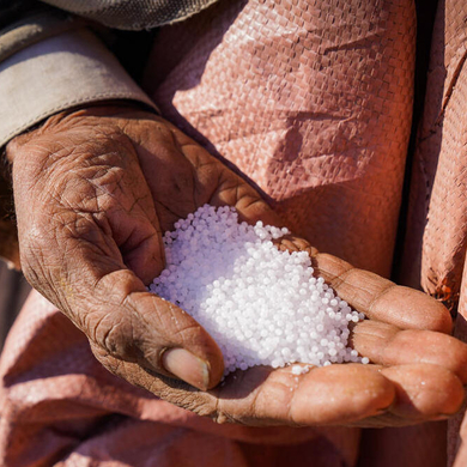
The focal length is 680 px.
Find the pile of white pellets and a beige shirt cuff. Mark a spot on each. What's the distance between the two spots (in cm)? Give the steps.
Pile of white pellets: pixel (253, 293), depth ≈ 21.6 cm
Beige shirt cuff: pixel (7, 119), depth ≈ 24.4 cm
Offset across the image ≈ 10.6 cm
Depth offset = 24.4 - 21.6 = 2.8 cm
Straight-line distance = √(offset across the image² + depth offset²) = √(10.6² + 2.8²) = 11.0 cm
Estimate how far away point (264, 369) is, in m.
0.197
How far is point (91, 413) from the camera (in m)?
0.246
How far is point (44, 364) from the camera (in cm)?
25.0
